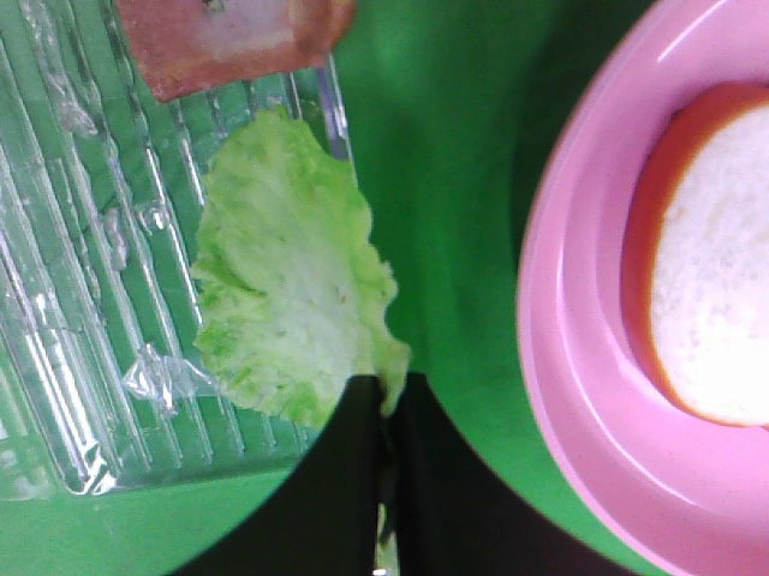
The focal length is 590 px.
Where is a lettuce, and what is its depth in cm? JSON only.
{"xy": [282, 276], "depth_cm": 16.3}
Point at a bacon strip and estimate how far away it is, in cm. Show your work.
Location: (230, 36)
Edge pixels: (131, 51), (329, 51)
Span in the image = 329 - 131 = 198 px
Actual span ~ 5.3 cm
Depth = focal length * actual span / span in the image = 590 * 5.3 / 198 = 15.8 cm
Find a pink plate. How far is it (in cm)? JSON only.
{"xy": [577, 397], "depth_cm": 17.7}
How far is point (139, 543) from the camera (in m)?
0.218
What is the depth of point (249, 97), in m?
0.166
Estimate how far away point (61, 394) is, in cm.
19.8
